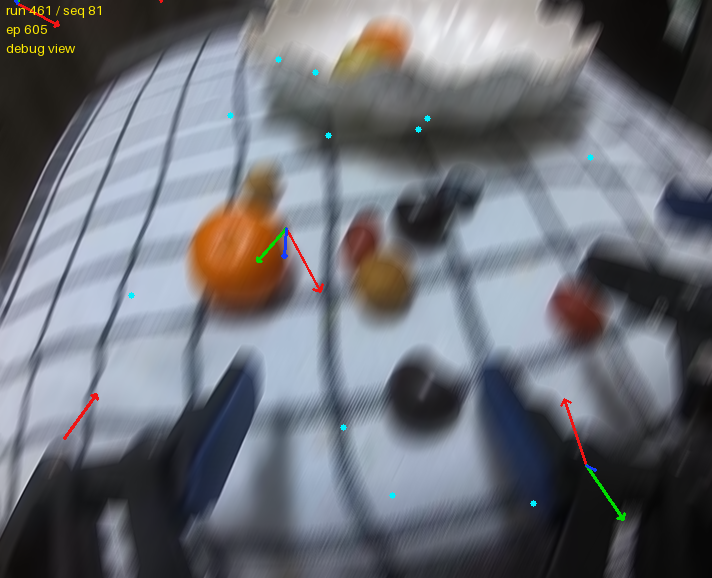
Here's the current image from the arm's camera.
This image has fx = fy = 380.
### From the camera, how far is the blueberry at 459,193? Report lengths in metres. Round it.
0.19

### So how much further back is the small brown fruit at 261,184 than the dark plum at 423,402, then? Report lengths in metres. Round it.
0.08

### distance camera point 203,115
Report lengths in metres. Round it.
0.29

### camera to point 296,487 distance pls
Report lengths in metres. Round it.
0.13

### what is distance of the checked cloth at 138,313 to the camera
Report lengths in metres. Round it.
0.18

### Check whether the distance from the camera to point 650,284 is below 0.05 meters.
nope

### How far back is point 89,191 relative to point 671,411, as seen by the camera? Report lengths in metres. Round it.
0.12

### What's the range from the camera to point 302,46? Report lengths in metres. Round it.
0.30

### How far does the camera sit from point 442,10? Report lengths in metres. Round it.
0.32

